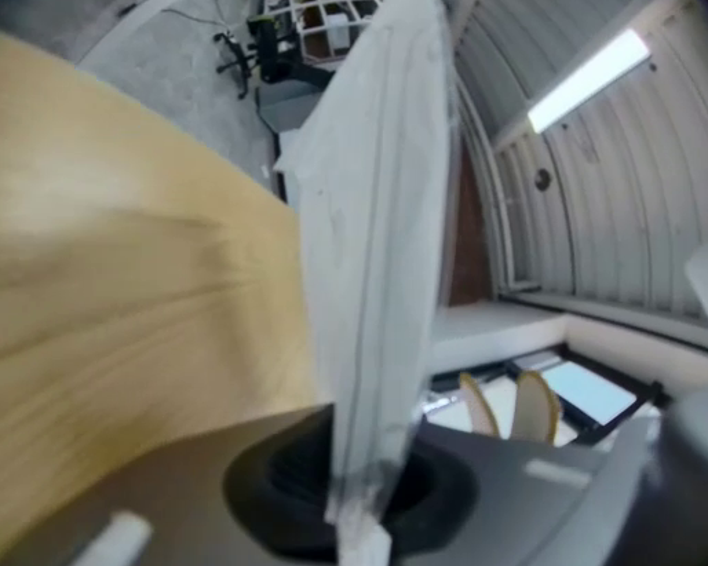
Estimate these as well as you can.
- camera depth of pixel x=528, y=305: 2.0 metres.
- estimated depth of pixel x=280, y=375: 0.2 metres.
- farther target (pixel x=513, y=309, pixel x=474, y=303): Pixel x=474, y=303.
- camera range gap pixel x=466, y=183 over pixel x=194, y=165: 2.3 metres.
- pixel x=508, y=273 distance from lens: 2.1 metres.
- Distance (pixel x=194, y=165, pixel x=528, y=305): 2.9 metres.
